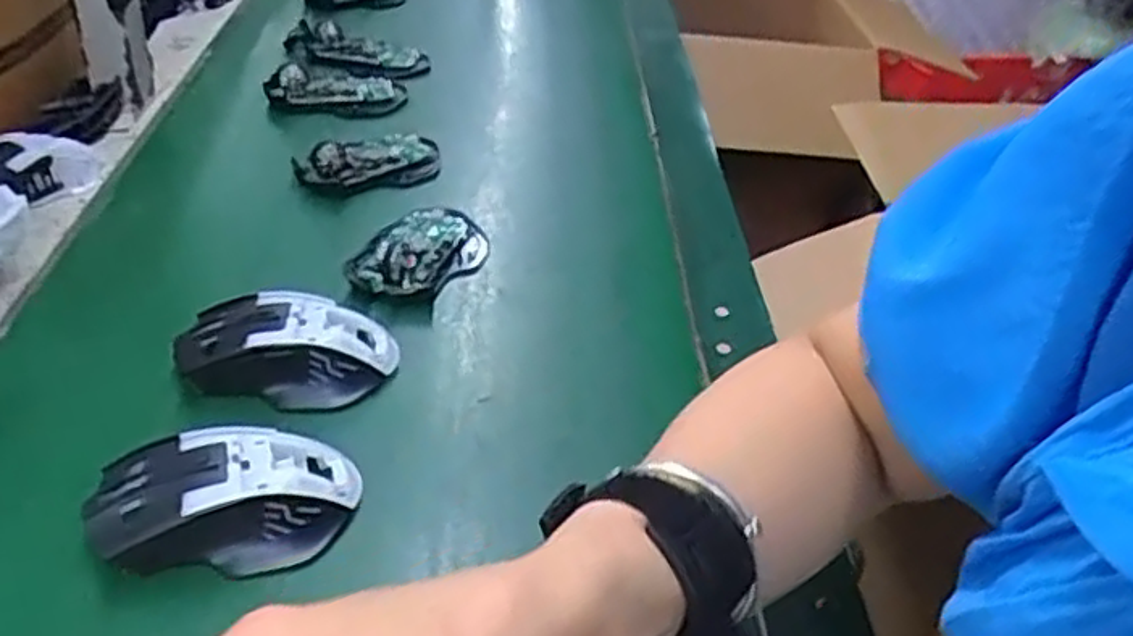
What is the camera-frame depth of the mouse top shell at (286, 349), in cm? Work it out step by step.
Opposite edges: (180, 333), (392, 377)
Actual size parallel to the image plane ≈ 11.8 cm
Size in pixels = √((392 - 180)² + (377 - 333)²) = 217 px
Focal length ≈ 950 px
Depth = focal length · actual size / size in pixels = 950 · 11.8 / 217 = 51.7 cm
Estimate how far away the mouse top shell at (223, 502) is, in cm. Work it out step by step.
Opposite edges: (84, 502), (360, 502)
Actual size parallel to the image plane ≈ 12.5 cm
Size in pixels = 360 - 84 = 276 px
Depth = focal length · actual size / size in pixels = 950 · 12.5 / 276 = 43.0 cm
